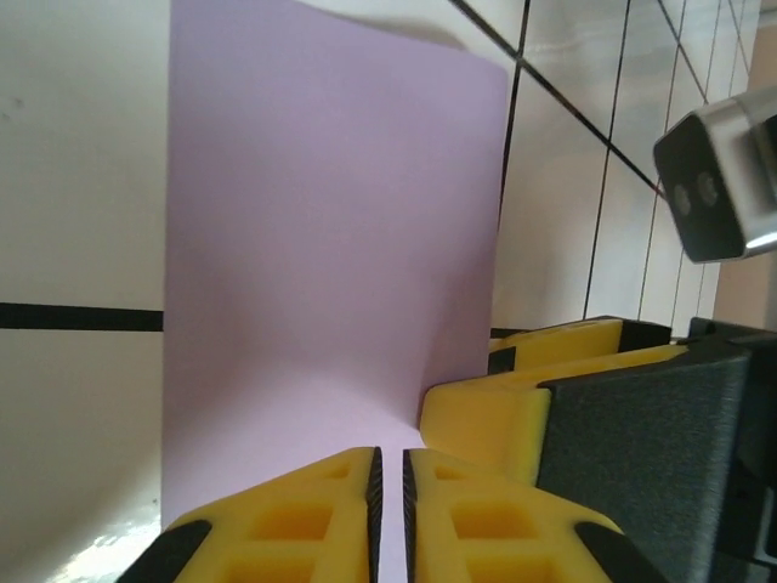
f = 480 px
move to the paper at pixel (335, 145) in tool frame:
14 mm to the left, 53 mm up and 51 mm forward
